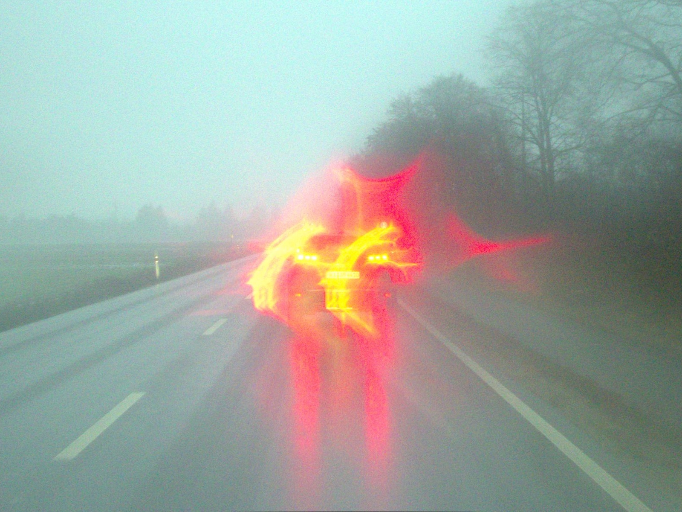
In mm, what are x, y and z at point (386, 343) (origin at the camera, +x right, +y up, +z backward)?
(691, -1314, -22151)

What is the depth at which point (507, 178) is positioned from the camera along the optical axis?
5702 cm

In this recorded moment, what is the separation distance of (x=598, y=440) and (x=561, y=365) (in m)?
7.00

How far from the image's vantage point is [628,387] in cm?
1610

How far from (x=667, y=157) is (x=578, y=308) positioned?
8544mm

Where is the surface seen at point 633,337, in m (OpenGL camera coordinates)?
(5.13, -1.42, -25.59)

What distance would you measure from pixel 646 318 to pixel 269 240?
31.2 feet

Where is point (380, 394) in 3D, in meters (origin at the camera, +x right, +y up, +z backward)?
(0.60, -2.07, -22.09)

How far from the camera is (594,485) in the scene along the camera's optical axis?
961 centimetres

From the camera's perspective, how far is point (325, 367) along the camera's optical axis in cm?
2203

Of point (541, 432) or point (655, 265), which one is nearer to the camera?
point (541, 432)

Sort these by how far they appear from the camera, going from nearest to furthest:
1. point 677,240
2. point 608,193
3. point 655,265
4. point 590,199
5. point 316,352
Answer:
point 316,352, point 677,240, point 655,265, point 608,193, point 590,199

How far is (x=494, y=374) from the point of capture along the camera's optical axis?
52.5 ft

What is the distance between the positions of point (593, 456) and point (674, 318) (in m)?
16.7

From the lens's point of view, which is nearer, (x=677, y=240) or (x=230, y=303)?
(x=230, y=303)

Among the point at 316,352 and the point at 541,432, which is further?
the point at 316,352

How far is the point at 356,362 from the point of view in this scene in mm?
22098

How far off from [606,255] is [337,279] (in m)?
14.2

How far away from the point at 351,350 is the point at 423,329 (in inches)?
47.5

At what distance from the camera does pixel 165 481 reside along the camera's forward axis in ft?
29.3

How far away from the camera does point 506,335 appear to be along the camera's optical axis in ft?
74.4

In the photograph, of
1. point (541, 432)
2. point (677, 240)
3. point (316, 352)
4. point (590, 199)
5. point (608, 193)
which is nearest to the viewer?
point (541, 432)

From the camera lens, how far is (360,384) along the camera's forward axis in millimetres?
22123
